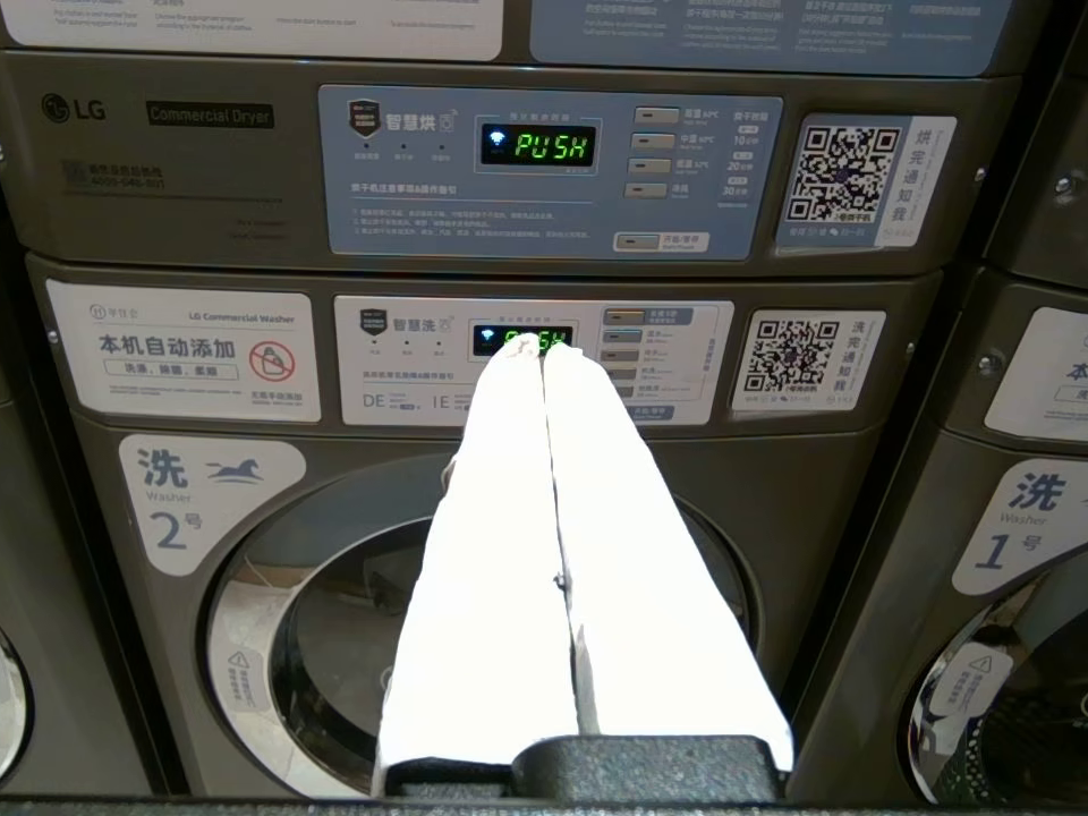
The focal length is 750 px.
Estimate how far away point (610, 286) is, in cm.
50.3
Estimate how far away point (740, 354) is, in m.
0.543
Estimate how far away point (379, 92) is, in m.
0.432
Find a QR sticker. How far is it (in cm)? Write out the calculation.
Location: (848, 154)
Edge pixels: (842, 222), (844, 126)
Apparent size = √((844 − 842)² + (222 − 126)²) = 96 px
True size ≈ 6.1 cm
Distance from the camera = focal length × true size / apparent size = 750 × 6.1 / 96 = 47.7 cm
